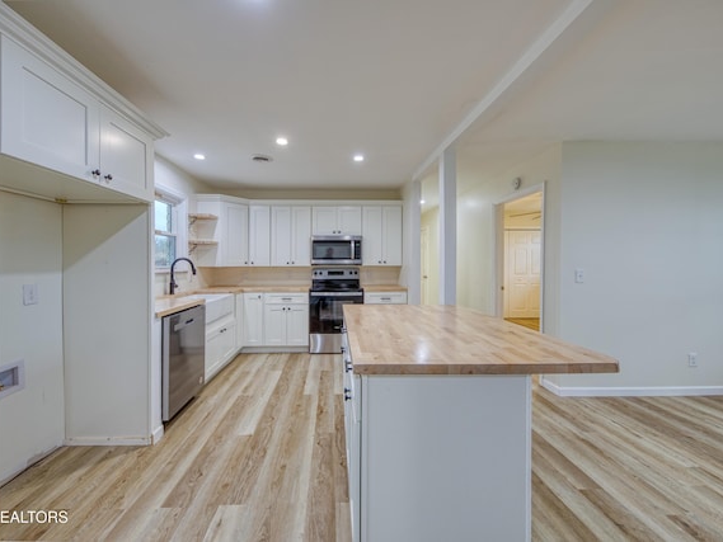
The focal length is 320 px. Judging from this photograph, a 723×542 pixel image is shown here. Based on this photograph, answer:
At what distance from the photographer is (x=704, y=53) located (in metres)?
1.69

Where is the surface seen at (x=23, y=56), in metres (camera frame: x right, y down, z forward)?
(-1.32, -0.84, 1.24)

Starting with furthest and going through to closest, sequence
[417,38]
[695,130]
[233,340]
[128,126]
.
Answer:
1. [233,340]
2. [695,130]
3. [128,126]
4. [417,38]

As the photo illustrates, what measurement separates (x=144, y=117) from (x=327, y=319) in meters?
2.92

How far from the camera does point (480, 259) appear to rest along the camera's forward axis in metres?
4.58

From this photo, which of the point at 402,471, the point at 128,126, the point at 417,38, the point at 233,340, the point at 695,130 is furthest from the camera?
the point at 233,340

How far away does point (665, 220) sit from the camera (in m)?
2.97

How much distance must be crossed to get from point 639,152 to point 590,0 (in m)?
2.42

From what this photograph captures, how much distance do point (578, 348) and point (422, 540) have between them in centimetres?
93

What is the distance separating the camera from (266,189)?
4.89 m

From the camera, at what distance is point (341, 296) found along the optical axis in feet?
14.0

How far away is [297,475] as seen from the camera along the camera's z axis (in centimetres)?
186

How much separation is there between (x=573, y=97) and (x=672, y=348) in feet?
8.37

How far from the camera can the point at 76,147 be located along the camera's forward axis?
1517 millimetres

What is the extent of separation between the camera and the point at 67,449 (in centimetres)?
209

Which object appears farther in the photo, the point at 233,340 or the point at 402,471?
the point at 233,340

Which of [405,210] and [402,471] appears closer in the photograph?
[402,471]

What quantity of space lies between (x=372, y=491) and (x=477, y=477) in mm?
381

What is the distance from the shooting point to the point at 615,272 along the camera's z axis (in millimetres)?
2978

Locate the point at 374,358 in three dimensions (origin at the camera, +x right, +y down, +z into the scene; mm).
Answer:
(46, 318, 1157)

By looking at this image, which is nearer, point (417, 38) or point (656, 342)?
point (417, 38)

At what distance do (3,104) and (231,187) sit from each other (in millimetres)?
3709

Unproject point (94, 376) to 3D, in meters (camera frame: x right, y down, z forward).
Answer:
(-1.79, 0.71, 2.13)
